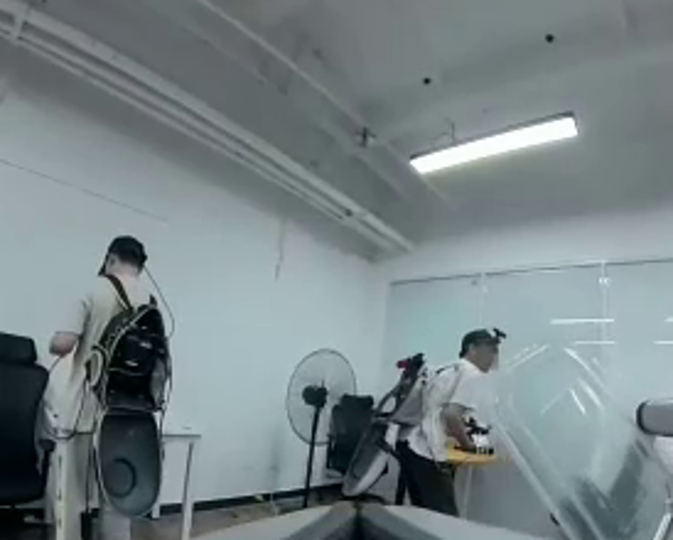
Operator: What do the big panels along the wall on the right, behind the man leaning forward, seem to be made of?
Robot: They seem to be made of glass.
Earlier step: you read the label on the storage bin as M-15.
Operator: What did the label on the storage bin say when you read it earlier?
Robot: M-15
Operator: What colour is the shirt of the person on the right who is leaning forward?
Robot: The shirt is white.
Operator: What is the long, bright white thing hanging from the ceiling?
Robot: A light fixture
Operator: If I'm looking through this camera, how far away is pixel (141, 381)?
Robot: 1.43 m
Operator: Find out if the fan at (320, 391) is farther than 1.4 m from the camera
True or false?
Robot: True
